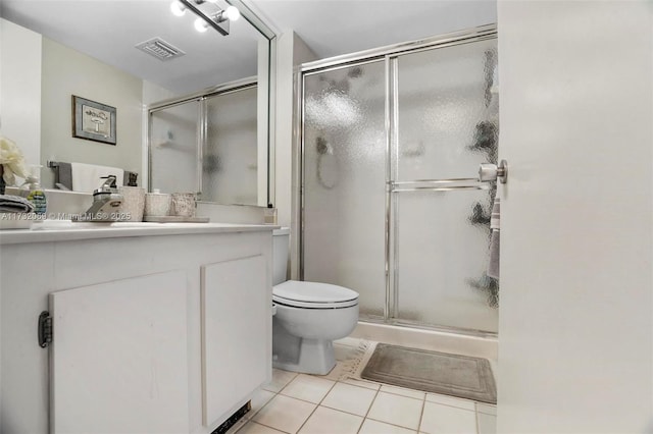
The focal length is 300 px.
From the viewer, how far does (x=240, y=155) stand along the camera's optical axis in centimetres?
190

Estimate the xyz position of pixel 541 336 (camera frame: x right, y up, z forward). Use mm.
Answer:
(327, -182, 456)

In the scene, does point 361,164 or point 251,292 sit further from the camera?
point 361,164

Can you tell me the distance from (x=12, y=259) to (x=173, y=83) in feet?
3.74

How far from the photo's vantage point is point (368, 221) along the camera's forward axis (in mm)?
2078

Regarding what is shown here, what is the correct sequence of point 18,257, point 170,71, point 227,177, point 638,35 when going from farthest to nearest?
point 227,177, point 170,71, point 18,257, point 638,35

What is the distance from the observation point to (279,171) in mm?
2141

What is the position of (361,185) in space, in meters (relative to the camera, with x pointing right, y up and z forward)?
(0.25, 0.22, 2.10)

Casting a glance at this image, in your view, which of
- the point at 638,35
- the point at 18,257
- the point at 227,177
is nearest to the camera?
the point at 638,35

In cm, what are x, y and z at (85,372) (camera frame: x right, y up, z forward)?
(-50, -32, 62)

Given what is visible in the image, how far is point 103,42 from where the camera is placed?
44.5 inches

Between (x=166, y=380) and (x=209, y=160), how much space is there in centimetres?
120

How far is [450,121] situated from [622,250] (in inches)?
71.1

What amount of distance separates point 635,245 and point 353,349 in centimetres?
179

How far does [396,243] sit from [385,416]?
40.6 inches

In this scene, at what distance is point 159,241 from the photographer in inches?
31.1

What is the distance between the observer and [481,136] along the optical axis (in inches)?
71.4

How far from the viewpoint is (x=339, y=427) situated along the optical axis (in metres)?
1.16

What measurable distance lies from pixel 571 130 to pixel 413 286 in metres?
1.72

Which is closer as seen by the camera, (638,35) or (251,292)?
(638,35)

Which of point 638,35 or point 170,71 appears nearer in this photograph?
point 638,35

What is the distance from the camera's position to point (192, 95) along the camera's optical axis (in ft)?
5.01

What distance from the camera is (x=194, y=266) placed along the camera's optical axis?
35.2 inches
